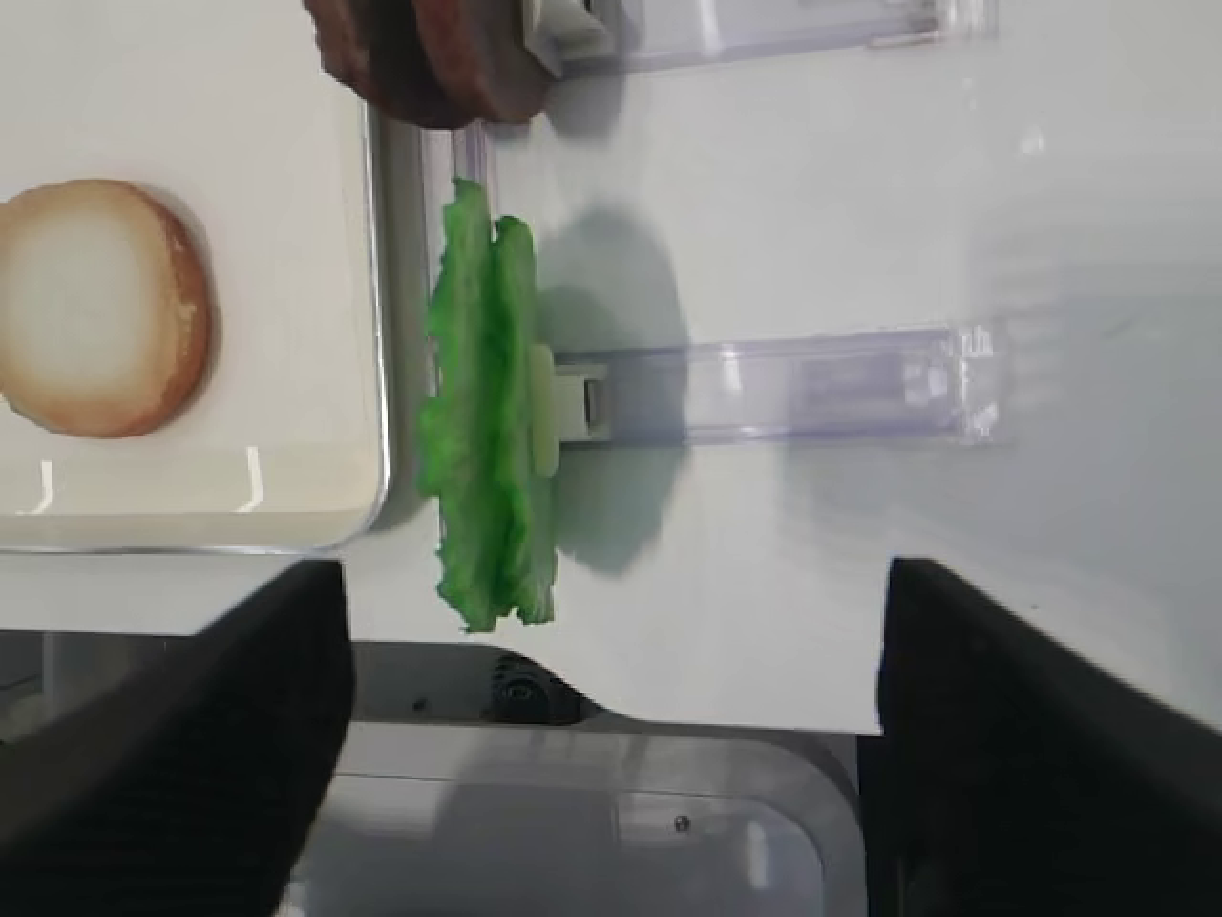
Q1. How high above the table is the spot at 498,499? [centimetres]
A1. Its height is 9.6 cm.

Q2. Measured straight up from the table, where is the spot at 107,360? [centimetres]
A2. Its height is 2.2 cm.

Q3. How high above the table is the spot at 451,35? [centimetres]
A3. Its height is 8.4 cm.

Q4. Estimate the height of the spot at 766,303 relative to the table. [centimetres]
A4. It's 0.0 cm up.

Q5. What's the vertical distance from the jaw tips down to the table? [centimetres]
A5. The tips are 19.4 cm up.

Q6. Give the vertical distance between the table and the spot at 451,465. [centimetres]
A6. Its height is 12.2 cm.

